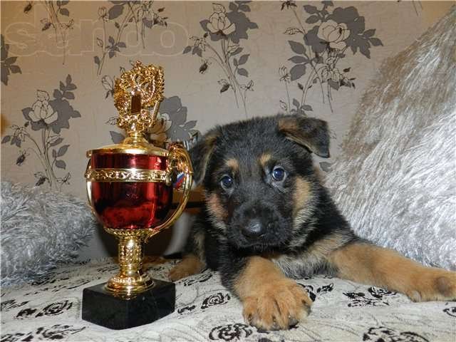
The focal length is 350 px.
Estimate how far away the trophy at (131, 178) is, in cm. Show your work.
Edge pixels: (141, 62), (134, 327)
Real span ≈ 24.7 cm
Span in the image = sqrt((141 - 134)^2 + (327 - 62)^2) = 265 px
Distance from the camera = focal length * real span / span in the image = 350 * 24.7 / 265 = 32.6 cm
